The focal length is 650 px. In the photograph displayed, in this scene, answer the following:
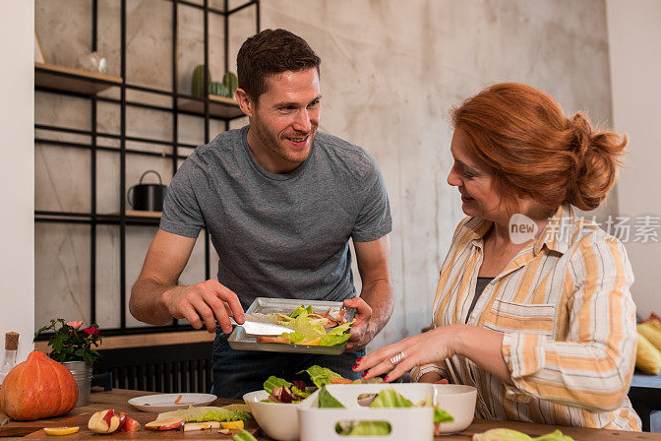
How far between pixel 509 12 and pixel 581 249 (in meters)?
4.99

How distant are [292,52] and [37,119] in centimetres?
157

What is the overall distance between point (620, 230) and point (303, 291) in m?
5.10

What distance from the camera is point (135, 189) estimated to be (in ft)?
10.0

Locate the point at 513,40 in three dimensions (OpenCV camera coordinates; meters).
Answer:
(1.65, -1.61, 5.87)

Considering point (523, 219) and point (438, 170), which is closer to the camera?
point (523, 219)

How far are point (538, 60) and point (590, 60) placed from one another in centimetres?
96

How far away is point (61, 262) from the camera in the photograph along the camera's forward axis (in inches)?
118

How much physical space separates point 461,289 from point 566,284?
0.33 m

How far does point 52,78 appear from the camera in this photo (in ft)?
9.15

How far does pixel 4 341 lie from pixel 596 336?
1618 mm

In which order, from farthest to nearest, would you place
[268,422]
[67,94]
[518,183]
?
[67,94] → [518,183] → [268,422]

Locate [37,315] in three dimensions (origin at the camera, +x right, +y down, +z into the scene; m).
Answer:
(-1.29, 0.42, 2.89)

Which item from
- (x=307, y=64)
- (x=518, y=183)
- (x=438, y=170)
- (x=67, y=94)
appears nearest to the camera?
(x=518, y=183)

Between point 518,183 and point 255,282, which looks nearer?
point 518,183

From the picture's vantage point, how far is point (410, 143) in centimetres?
477

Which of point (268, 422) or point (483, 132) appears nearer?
point (268, 422)

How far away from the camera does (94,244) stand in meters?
3.06

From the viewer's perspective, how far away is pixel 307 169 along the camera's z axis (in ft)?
6.75

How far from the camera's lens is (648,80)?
6.70 m

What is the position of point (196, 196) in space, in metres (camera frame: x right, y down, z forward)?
(-0.41, -0.07, 2.01)

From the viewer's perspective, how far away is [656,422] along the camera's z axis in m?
3.70

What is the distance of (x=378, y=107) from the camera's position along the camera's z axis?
4528mm
